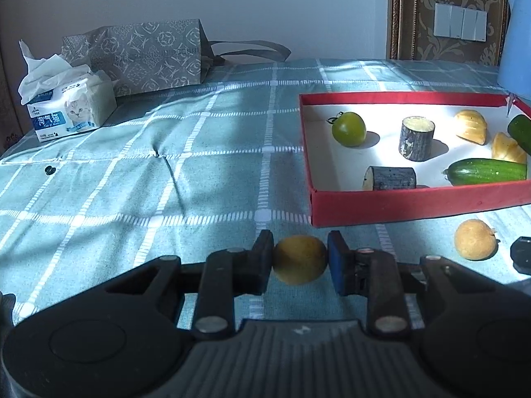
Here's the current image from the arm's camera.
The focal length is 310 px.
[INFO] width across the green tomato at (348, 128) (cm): 3.4
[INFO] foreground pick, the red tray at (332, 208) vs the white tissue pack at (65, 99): red tray
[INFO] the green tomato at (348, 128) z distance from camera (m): 0.297
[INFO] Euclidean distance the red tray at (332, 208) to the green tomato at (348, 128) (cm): 11.3
